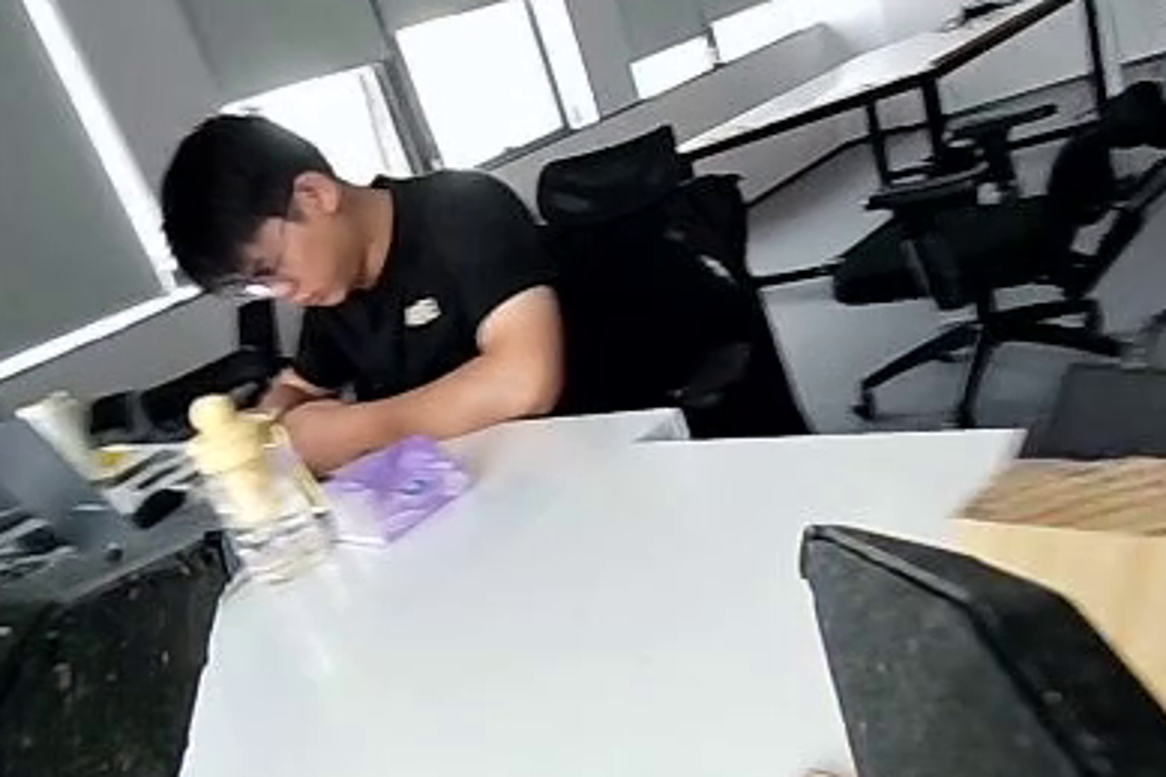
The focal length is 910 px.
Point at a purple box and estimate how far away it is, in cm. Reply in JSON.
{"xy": [406, 481], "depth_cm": 88.5}
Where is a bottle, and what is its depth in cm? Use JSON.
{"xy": [271, 511], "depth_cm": 85.7}
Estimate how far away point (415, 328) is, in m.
1.215
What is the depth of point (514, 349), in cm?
106.7
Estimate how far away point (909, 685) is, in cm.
7.7
